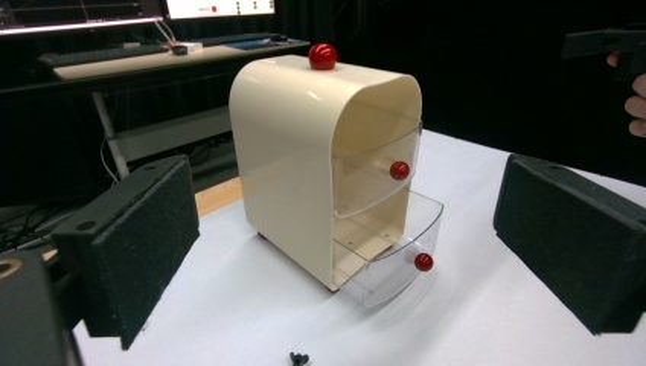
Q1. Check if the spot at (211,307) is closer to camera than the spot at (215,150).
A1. yes

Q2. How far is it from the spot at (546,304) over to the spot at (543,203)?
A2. That's roughly 12.6 inches.

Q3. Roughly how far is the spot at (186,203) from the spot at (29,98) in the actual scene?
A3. My estimate is 42.8 inches.

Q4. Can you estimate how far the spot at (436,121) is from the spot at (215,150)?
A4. Roughly 66.6 inches in a straight line.

